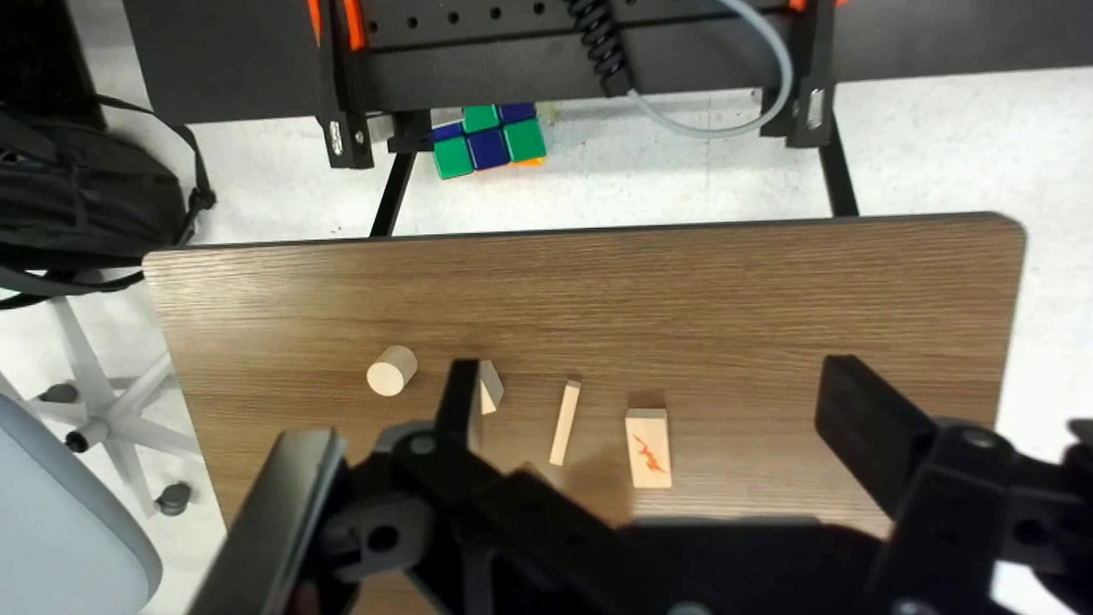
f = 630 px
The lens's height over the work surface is 0.399m.
